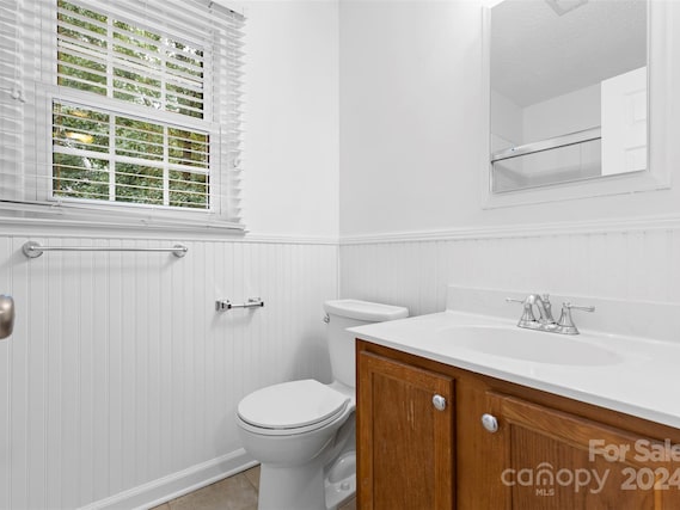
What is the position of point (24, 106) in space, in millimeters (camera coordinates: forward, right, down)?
(1222, -1104, -518)

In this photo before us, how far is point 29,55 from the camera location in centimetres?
123

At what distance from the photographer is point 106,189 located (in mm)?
1421

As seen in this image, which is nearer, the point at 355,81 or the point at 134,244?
the point at 134,244

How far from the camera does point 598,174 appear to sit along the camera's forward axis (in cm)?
115

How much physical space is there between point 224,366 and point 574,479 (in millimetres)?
1406

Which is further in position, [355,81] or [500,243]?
[355,81]

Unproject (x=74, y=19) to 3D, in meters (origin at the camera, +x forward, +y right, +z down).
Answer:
(1.34, -1.01, -0.90)

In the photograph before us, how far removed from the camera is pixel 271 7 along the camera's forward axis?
187 centimetres

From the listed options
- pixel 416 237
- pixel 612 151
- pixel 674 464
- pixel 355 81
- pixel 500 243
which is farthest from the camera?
pixel 355 81

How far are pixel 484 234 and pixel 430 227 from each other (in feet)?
0.88

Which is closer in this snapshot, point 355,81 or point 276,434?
point 276,434

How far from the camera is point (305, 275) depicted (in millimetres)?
1993

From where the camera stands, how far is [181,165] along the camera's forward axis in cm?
160

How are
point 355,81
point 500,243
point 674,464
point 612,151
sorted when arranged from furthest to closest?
1. point 355,81
2. point 500,243
3. point 612,151
4. point 674,464

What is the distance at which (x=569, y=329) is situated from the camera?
3.70ft

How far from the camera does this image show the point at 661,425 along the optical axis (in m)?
0.61

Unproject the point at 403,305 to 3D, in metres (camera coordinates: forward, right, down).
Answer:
(1.75, 0.30, 0.24)

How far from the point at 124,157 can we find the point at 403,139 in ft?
4.09

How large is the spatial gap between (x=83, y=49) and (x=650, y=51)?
1907 millimetres

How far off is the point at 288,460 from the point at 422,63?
69.5 inches

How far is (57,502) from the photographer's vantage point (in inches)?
49.8

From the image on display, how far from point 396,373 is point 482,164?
2.99ft
